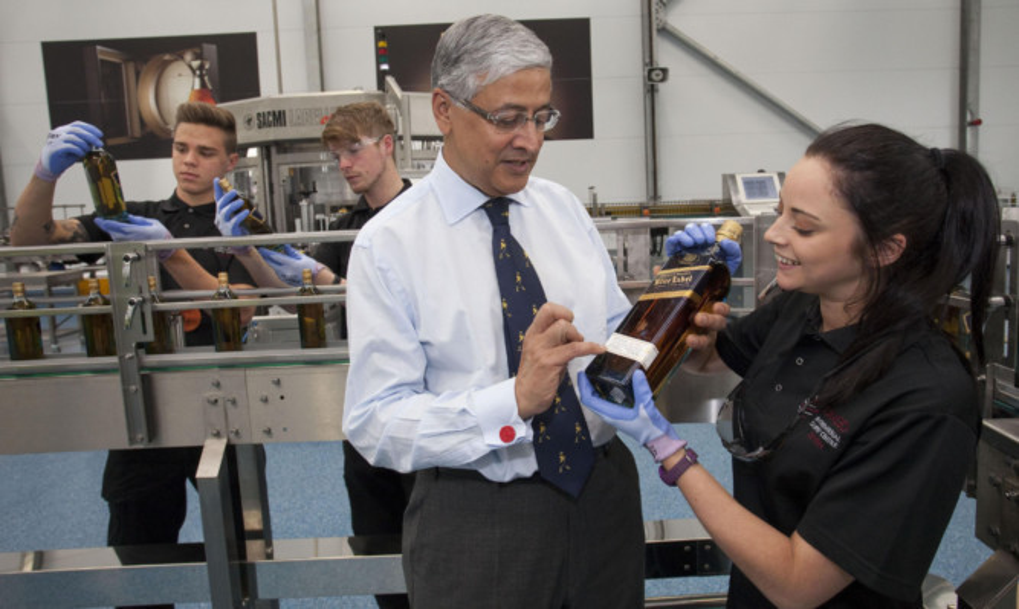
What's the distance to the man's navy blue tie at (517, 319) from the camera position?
Somewhere near 133.9 cm.

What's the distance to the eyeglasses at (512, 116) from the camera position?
Somewhere near 131.2 cm.

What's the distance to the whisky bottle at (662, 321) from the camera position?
Somewhere near 129.8 cm.

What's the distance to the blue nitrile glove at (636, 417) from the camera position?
Somewhere near 121.7 cm.

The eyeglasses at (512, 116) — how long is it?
It comes to about 15.6 cm.

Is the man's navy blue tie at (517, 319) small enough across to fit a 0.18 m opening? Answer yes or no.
Yes

